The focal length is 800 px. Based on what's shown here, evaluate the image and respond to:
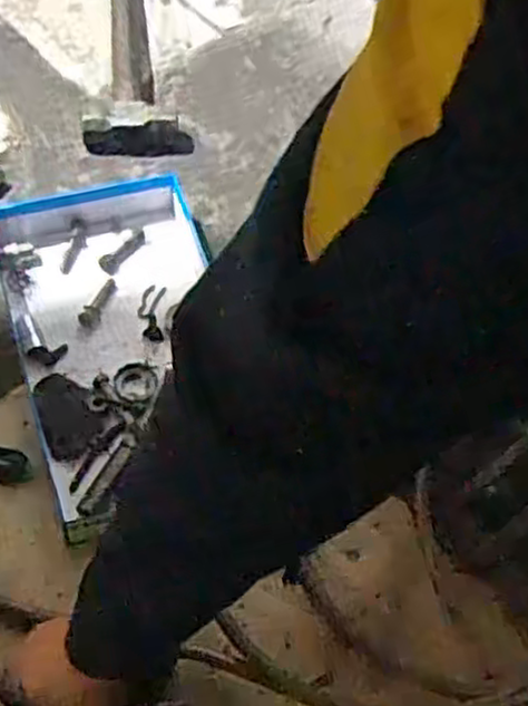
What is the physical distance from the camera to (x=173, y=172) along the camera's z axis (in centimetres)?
94.7

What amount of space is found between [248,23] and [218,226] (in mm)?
378

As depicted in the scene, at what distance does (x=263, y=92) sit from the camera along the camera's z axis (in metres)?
1.06

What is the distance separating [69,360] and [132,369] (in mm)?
62

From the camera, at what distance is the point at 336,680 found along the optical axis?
62.8 centimetres

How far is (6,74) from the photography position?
102.6 centimetres

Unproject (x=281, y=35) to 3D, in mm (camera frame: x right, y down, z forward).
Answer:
(19, -429, 1149)

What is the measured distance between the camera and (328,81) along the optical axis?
1.09 m

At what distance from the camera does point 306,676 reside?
625mm

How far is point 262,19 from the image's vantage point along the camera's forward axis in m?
1.16

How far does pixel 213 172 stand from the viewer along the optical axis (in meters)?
0.96

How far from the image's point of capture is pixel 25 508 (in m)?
0.69

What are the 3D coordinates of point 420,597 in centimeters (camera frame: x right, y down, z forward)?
(12.4, 19.6, 64.2)

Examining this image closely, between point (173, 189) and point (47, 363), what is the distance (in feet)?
0.86

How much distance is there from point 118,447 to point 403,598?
28.3 cm

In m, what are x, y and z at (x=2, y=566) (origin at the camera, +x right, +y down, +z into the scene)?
(-0.224, 0.182, 0.656)
